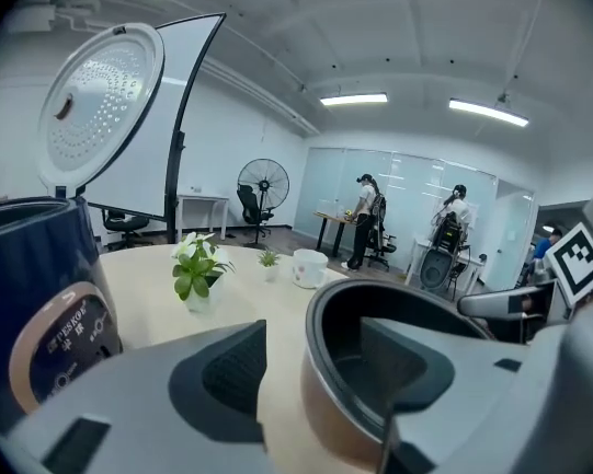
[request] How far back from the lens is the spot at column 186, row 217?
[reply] I'd say 8.8 ft.
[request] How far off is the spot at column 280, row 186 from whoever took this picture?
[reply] 8.5 ft.
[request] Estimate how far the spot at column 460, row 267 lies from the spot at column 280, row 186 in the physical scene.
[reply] Estimated: 10.6 ft.
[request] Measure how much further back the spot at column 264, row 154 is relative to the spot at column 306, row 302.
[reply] It's 10.2 ft farther away.
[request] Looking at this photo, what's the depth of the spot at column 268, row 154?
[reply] Close to 11.7 ft.
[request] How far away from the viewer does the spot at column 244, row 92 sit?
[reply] 8.6 ft.
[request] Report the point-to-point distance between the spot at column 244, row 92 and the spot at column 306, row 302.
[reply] About 12.9 ft.
